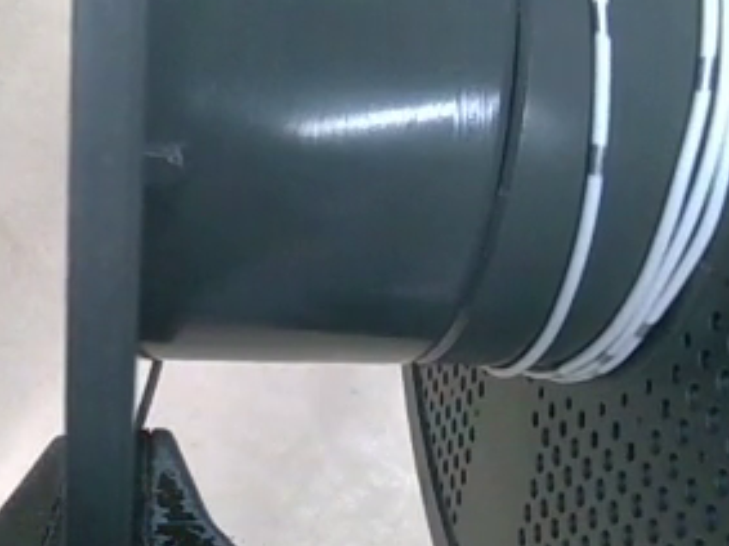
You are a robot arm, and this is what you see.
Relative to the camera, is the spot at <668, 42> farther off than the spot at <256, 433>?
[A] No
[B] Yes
A
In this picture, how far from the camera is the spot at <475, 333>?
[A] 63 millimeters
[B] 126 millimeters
B
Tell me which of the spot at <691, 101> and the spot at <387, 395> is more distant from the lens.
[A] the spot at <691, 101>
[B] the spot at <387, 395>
B
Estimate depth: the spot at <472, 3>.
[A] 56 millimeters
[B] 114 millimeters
B
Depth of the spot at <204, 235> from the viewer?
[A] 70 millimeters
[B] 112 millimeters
B
